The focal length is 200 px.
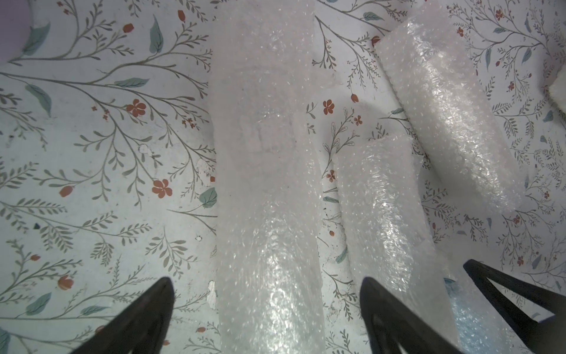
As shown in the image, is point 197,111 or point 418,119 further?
point 418,119

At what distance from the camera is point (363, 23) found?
9.68 inches

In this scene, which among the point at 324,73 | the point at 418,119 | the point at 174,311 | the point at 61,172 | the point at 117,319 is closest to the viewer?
the point at 117,319

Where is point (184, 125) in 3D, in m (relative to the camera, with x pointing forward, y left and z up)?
(0.203, 0.087, 0.048)

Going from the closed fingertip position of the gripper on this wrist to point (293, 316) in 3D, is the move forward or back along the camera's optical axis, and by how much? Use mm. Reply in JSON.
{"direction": "forward", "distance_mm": 49}

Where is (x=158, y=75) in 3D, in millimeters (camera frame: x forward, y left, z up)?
(195, 108, 93)

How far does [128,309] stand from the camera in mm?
72

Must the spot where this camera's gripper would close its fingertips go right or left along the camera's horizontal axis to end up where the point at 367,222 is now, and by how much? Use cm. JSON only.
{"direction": "right", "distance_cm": 10.2}

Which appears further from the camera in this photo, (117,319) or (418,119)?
(418,119)

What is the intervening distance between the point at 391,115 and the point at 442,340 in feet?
0.860

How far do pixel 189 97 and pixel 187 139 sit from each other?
1.59 inches

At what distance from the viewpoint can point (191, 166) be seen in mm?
207

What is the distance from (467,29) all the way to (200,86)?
385mm

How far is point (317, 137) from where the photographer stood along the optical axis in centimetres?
23.9

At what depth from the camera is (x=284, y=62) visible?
0.152 metres

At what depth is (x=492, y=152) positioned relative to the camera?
0.756 feet

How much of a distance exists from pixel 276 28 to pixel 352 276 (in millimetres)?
277

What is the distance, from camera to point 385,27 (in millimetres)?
254

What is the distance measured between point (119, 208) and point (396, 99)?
1.138ft

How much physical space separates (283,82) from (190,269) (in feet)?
0.644

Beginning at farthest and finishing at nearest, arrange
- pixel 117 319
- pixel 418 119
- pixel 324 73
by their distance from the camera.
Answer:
pixel 418 119 > pixel 324 73 > pixel 117 319

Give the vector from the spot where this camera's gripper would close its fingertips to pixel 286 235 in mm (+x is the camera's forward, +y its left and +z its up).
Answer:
(48, -12, 9)

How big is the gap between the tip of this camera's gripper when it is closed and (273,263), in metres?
0.047

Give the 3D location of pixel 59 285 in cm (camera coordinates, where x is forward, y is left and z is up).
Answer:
(18.5, 19.7, -9.7)

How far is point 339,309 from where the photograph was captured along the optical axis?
0.260 meters

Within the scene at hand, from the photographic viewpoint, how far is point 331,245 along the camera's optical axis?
0.826 ft

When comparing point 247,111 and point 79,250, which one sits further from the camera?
point 79,250
